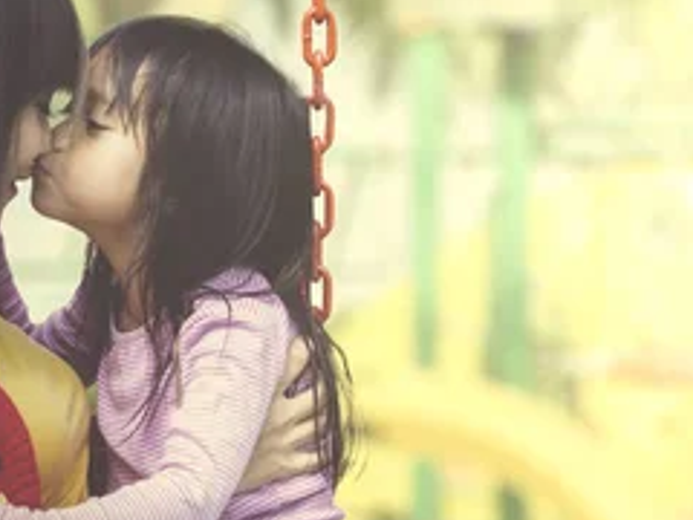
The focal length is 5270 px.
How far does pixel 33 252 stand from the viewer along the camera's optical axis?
23.3 meters

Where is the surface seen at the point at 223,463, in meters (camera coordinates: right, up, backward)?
(-0.10, -0.17, -4.42)

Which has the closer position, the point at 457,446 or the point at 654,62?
the point at 457,446

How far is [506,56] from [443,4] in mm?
329

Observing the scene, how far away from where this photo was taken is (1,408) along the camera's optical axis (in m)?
4.29

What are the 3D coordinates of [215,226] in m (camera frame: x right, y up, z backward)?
(-0.12, 0.03, -4.65)

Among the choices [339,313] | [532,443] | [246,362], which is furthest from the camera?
[339,313]

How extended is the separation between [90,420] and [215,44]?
37 centimetres

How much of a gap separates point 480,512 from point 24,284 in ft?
25.1

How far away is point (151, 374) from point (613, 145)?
13727 mm

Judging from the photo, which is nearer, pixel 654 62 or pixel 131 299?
pixel 131 299

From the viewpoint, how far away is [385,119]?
3035 centimetres

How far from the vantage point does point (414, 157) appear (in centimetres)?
1662

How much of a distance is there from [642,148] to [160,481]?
12800 mm

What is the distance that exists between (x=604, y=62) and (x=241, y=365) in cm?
2574

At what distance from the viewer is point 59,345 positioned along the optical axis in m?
4.91

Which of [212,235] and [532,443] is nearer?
[212,235]

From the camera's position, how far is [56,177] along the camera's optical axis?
4570 millimetres

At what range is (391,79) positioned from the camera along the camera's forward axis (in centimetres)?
3014

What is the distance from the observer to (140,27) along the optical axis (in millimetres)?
4700

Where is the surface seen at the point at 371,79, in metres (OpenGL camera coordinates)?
(0.14, 1.04, -30.36)

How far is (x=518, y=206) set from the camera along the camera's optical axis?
15913 mm

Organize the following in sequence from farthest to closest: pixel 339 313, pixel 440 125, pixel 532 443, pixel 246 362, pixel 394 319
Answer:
pixel 339 313 > pixel 394 319 > pixel 440 125 > pixel 532 443 > pixel 246 362
